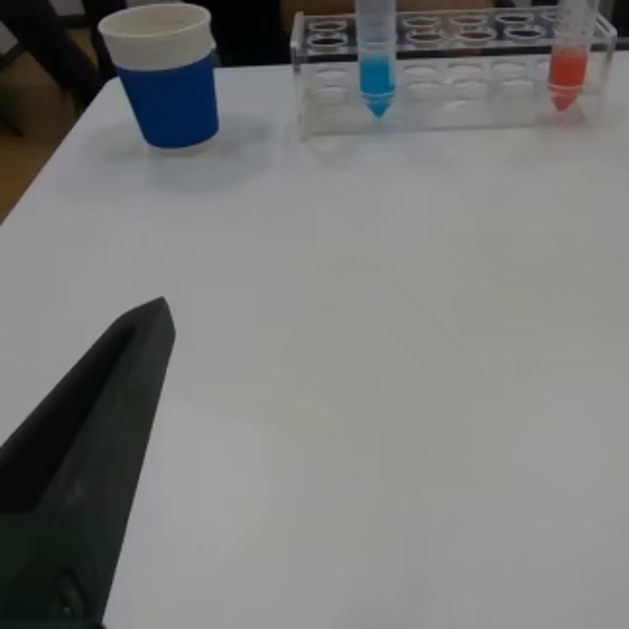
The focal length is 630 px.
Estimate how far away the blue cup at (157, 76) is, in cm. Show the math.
Physical size ≈ 6.4 cm
Edge pixels: (122, 82), (214, 69)
Apparent size = √((214 − 122)² + (82 − 69)²) = 93 px
Depth = focal length × physical size / apparent size = 630 × 6.4 / 93 = 43.4 cm
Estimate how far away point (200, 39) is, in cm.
42.7
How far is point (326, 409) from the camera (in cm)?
28.8
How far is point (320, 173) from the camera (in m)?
0.451
